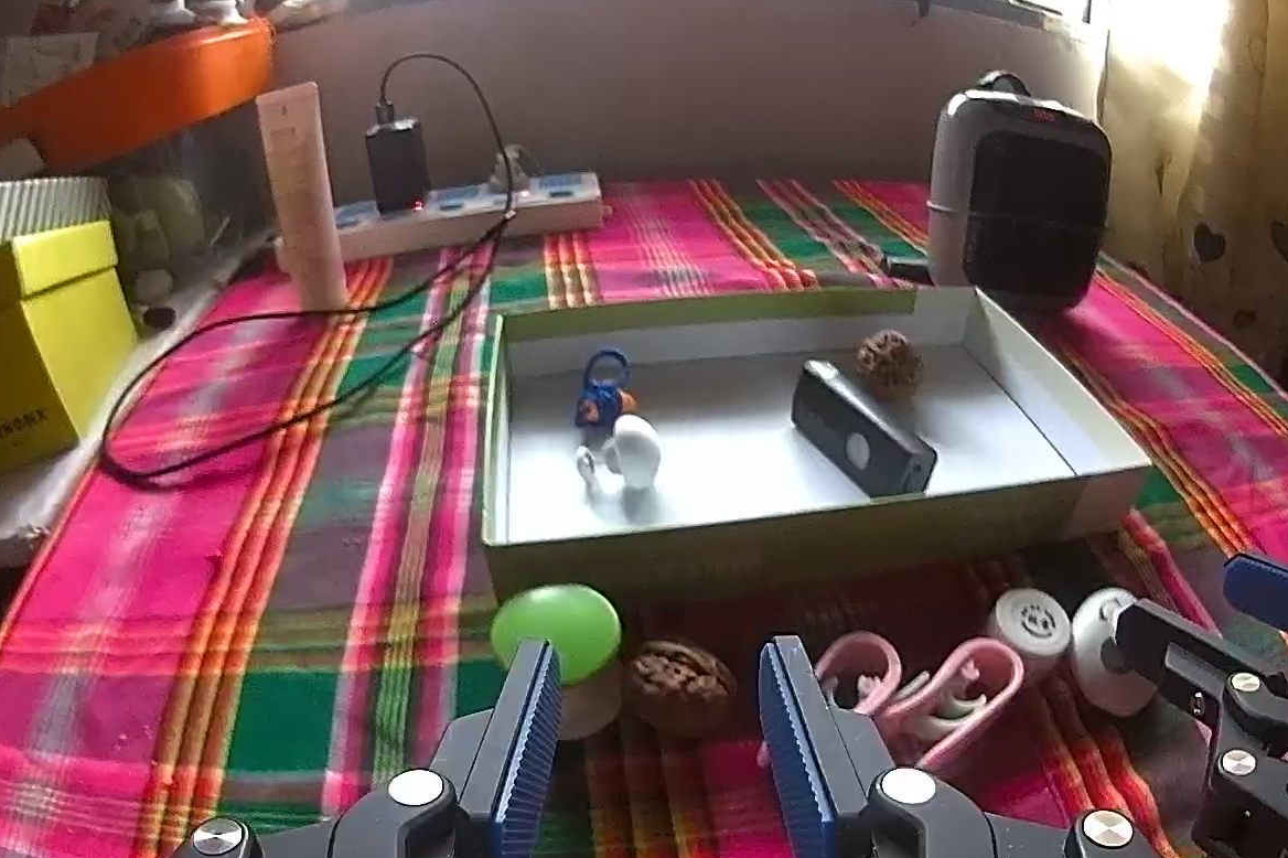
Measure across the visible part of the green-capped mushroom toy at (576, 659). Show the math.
Real size ≈ 4.2 cm
Edge pixels: (523, 592), (619, 713)
Size in the image = √((619 − 523)² + (713 − 592)²) = 154 px
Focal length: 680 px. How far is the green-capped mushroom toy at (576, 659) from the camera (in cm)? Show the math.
Depth = focal length × real size / size in the image = 680 × 4.2 / 154 = 18.5 cm
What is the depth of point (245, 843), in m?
0.062
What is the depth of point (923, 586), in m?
0.215
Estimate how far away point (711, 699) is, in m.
0.165
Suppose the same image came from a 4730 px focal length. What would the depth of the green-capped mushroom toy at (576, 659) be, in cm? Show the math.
Depth = focal length × real size / size in the image = 4730 × 4.2 / 154 = 129.0 cm
